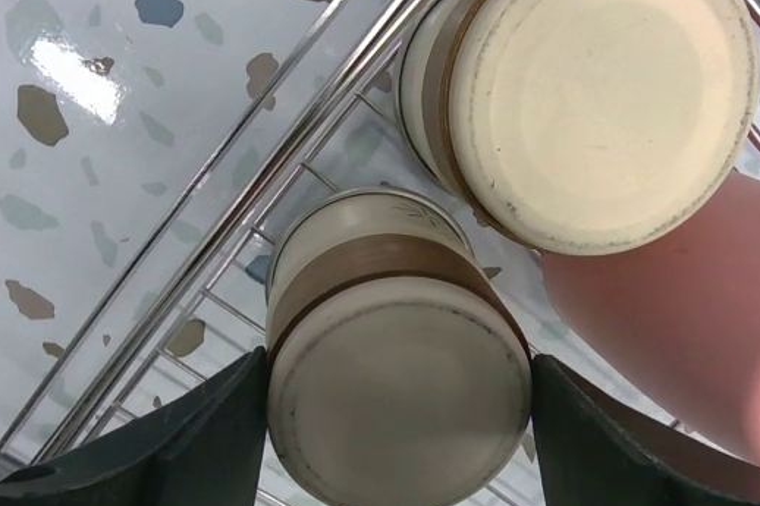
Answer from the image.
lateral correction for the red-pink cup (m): 0.074 right
